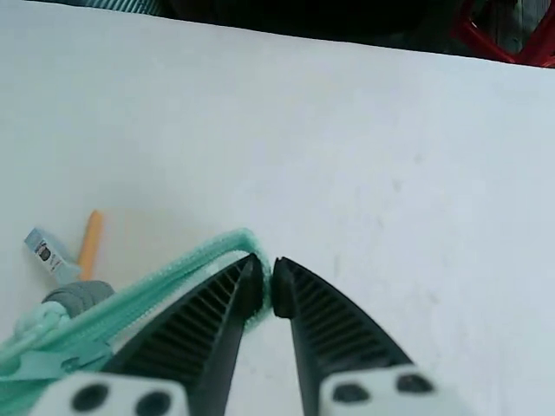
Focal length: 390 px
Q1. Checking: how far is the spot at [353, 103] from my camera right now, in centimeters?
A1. 37.1

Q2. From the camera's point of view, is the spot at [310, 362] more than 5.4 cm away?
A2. yes

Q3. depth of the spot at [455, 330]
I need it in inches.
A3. 12.0

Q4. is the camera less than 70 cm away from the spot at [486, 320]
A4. yes

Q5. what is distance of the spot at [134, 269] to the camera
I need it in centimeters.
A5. 33.3

